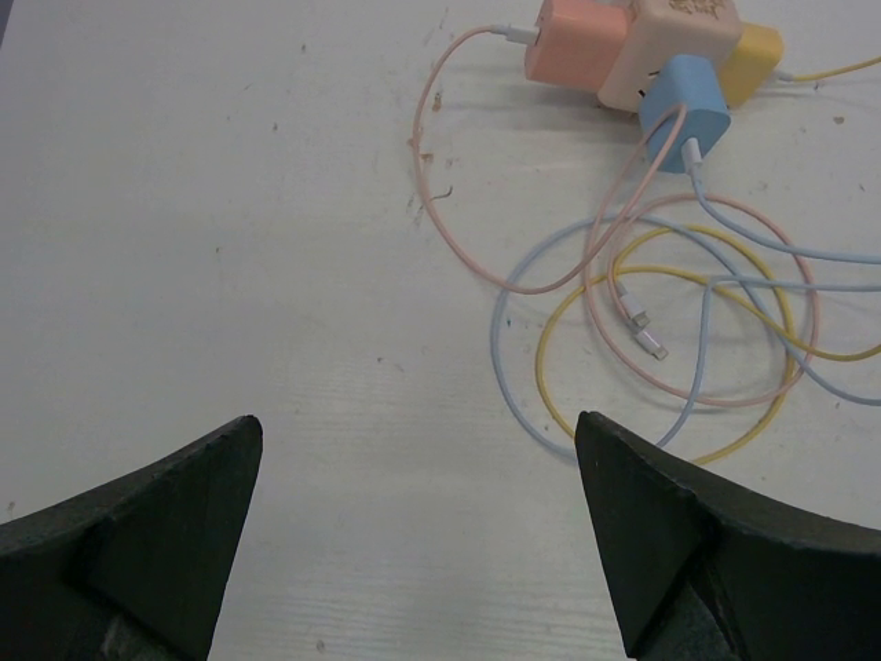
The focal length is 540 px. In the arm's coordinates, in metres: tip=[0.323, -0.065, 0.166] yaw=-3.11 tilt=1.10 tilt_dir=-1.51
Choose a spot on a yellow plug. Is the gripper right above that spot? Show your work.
Yellow plug: at (757, 55)
Going straight down, the gripper lands at: (447, 449)
Gap right in the picture: about 0.178 m
Gap up in the picture: about 0.214 m
Picture right, in the arm's axes = (cos(yaw), sin(yaw)) = (cos(-3.11), sin(-3.11)) = (-1.000, -0.032)
Picture up, in the arm's axes = (-sin(yaw), cos(yaw)) = (0.032, -1.000)
Move = gap right * picture right + gap up * picture up = 0.178 * (-1.000, -0.032) + 0.214 * (0.032, -1.000) = (-0.171, -0.220) m
New position = tip + move = (0.323, -0.065) + (-0.171, -0.220) = (0.152, -0.285) m
Length of the move = sqrt((-0.171)^2 + (-0.220)^2) = 0.279 m
Lined up (within 0.02 m)? 0.279 >= 0.02, so no
